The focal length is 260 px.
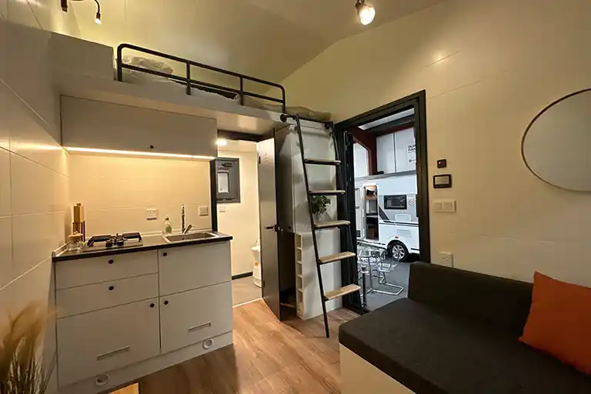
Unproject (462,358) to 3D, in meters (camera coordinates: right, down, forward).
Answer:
(0.82, 0.80, 1.27)

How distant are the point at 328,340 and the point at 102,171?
2.54 meters

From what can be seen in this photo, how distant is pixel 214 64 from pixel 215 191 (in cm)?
159

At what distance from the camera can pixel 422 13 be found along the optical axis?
82.2 inches

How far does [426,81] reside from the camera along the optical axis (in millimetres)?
2090

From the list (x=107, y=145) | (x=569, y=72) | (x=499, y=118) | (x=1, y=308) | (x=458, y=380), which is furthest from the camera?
(x=107, y=145)

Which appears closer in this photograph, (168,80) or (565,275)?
(565,275)

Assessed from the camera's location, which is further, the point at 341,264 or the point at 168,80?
the point at 341,264

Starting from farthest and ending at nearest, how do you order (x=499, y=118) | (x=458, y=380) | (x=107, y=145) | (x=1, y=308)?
(x=107, y=145)
(x=499, y=118)
(x=458, y=380)
(x=1, y=308)

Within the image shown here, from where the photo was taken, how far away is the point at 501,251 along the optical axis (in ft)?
5.65

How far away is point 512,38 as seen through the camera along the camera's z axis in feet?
5.35

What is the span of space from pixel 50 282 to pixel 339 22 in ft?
9.90

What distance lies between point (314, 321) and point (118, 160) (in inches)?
98.6

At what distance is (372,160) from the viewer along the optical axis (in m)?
6.10

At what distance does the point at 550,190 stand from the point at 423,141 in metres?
0.87

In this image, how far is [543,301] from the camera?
4.42 feet

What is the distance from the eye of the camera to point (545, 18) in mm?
1500

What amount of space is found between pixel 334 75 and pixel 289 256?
2.21 metres

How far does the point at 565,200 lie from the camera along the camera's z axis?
1462 mm

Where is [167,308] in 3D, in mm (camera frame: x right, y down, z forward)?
(-1008, 881, 2014)

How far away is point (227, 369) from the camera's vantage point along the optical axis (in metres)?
1.97

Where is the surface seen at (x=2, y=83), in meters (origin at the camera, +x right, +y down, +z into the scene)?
(-1.13, -0.44, 0.99)

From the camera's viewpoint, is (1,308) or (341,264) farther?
(341,264)
